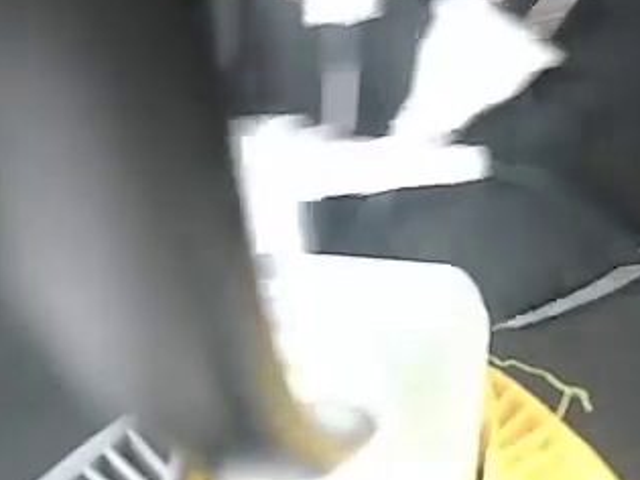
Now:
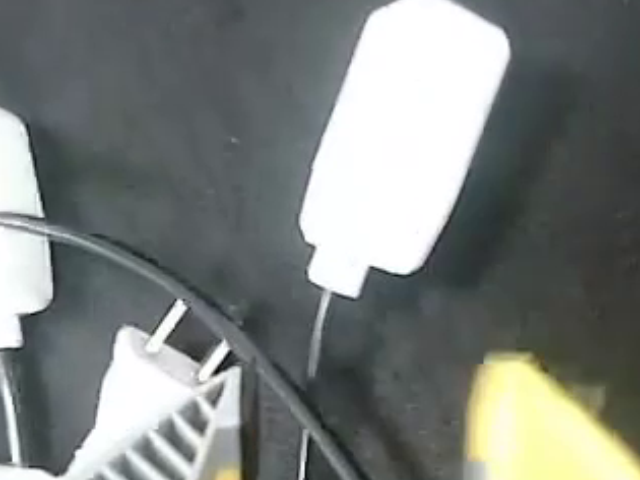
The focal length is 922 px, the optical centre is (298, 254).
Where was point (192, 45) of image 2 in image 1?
out of view
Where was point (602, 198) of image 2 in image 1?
out of view
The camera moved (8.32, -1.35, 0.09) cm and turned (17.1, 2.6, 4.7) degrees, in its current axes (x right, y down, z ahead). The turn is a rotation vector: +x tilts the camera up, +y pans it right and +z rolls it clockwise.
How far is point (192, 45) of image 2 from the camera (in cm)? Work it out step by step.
Same point in image 1: out of view, so can't triangulate
Estimated depth ≈ 22.2 cm
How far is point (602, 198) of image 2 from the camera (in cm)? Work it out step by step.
Same point in image 1: out of view, so can't triangulate
Estimated depth ≈ 18.6 cm
